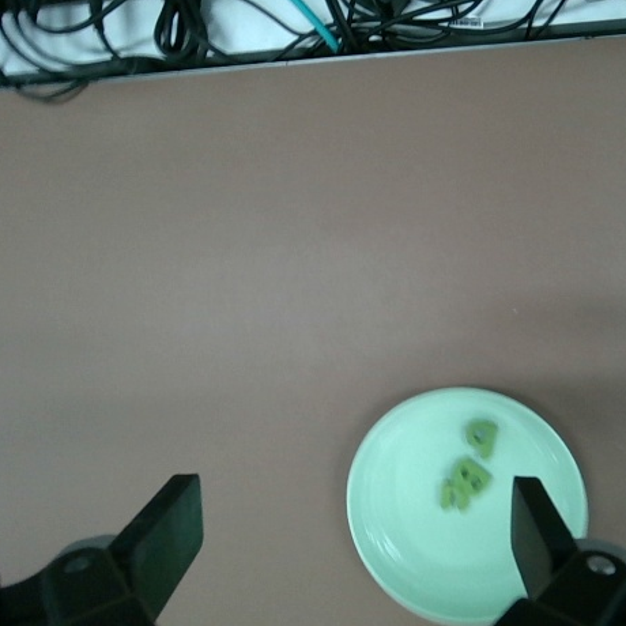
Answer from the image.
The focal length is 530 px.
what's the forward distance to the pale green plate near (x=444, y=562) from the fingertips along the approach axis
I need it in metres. 0.288 metres
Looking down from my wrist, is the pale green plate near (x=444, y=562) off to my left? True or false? false
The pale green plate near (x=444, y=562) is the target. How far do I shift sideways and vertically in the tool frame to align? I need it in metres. 0.059 metres to the right, 0.192 metres down
